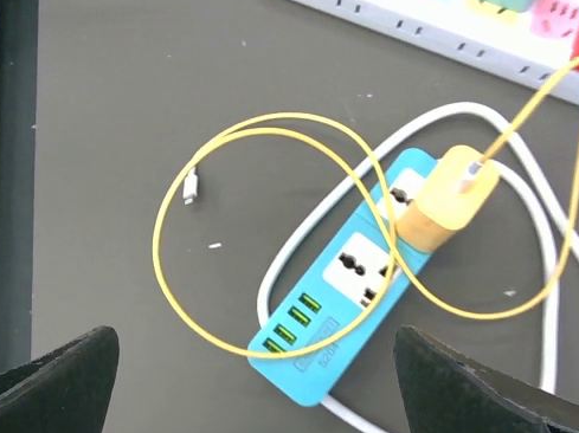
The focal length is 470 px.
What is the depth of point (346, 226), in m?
0.261
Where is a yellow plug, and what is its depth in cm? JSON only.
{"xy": [460, 185], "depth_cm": 21.2}
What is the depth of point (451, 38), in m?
0.290
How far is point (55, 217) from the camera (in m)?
0.301
